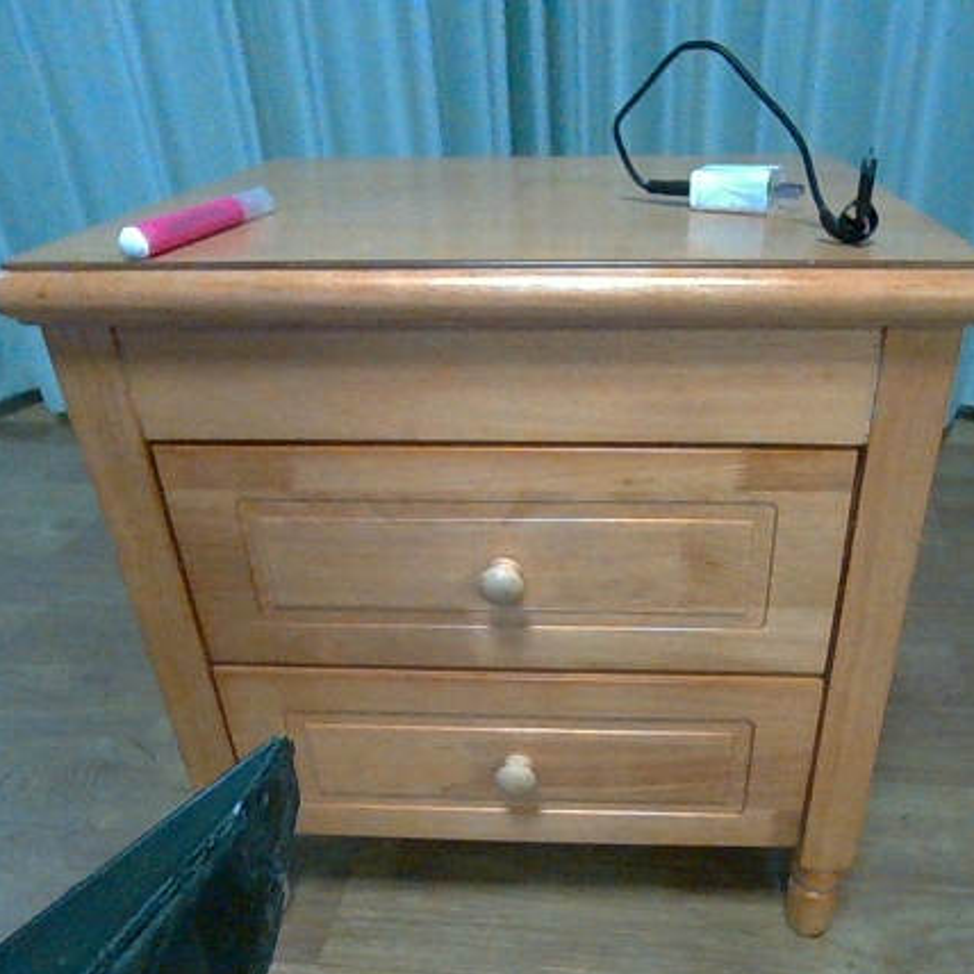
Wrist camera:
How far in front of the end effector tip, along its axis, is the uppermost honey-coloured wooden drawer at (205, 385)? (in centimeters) 36.7
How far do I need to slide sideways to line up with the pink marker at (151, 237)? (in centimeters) left: 21.8
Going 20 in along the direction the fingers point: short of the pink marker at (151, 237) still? no
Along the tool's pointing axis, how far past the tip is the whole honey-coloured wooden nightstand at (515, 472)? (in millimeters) 359
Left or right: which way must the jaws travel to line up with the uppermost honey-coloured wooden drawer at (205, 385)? left
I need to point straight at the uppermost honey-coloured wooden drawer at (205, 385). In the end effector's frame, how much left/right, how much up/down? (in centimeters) left: 20.0, then down: 8.5
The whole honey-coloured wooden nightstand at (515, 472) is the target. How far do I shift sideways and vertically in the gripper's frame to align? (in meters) left: 0.043, then down: 0.130
